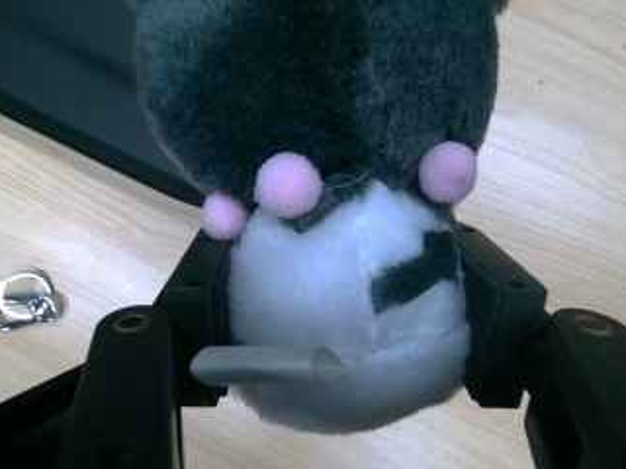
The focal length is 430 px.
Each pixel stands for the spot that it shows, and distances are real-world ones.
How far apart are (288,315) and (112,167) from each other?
22.6 cm

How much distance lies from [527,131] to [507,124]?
0.012 meters

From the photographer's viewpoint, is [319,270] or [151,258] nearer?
[319,270]

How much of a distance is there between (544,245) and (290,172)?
0.235 meters

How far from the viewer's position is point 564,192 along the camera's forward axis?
0.257 m

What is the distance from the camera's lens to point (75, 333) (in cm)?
26.8

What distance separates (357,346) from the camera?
0.241 feet

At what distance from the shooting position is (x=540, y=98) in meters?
0.258

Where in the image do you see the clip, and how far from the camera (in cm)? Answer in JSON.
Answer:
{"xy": [22, 299], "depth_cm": 26.5}

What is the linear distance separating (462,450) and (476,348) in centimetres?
21.8

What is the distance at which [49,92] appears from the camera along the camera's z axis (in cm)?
26.8

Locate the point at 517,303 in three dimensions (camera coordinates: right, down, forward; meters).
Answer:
(0.035, 0.012, 0.073)

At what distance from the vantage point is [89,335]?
0.268 metres

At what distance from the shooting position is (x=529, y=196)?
25.8 cm

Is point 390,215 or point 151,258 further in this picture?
point 151,258

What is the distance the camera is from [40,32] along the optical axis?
26.8cm

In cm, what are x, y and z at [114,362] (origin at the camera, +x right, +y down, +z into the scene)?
(-2.8, 1.8, 6.0)
